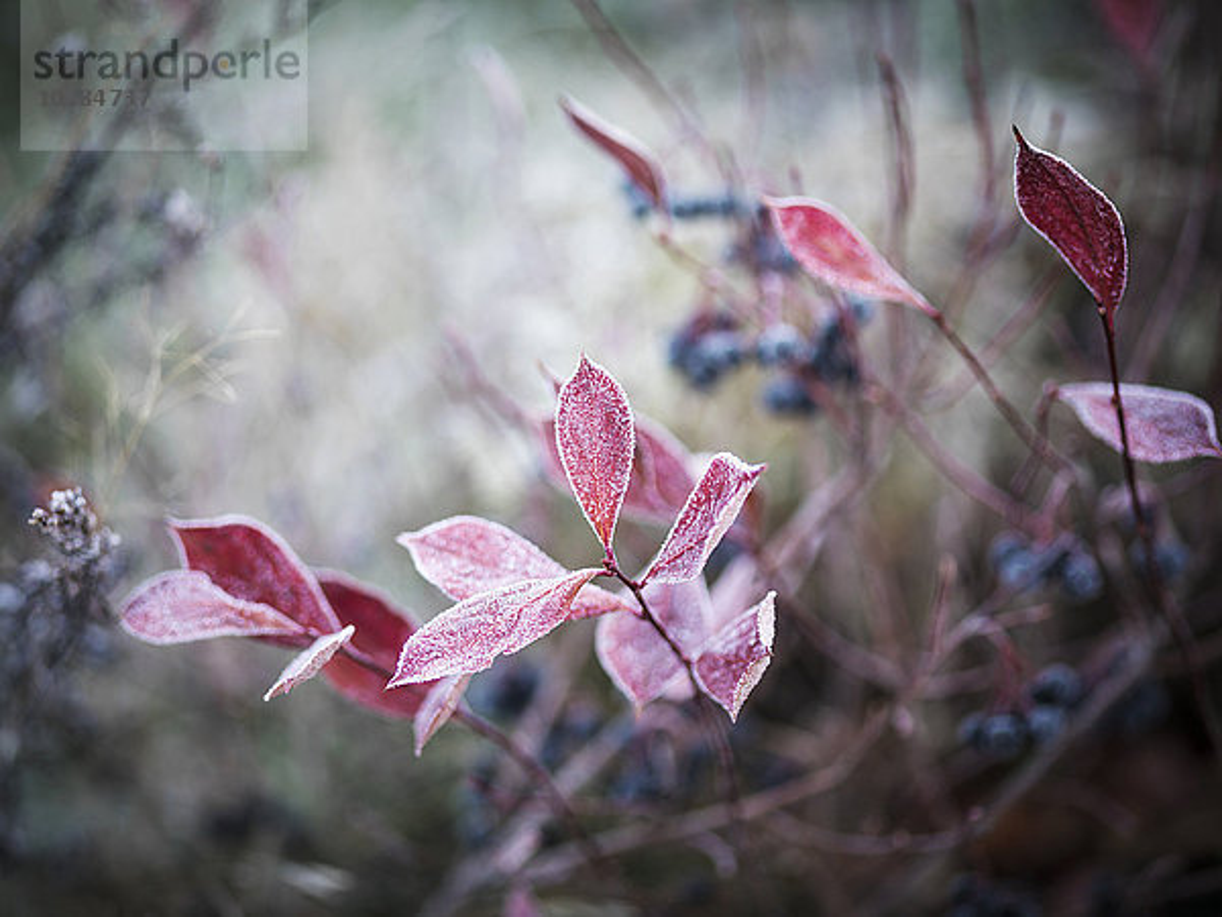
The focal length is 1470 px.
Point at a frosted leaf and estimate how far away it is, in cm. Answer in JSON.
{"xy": [491, 563], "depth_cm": 26.2}
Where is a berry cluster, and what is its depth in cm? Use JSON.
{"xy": [772, 353], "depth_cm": 33.2}
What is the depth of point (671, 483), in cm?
30.1
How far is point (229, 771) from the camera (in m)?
0.453
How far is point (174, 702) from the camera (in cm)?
47.1
